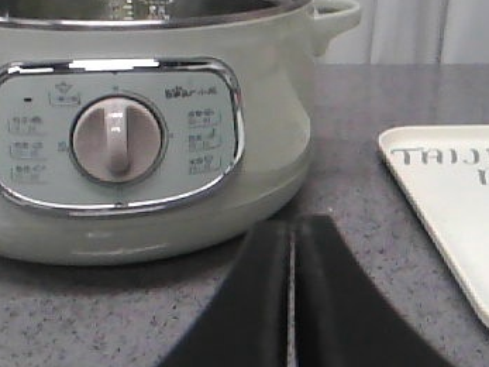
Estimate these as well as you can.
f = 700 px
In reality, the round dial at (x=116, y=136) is 1.6 in wide.
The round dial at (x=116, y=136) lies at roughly 12.2 in from the camera.
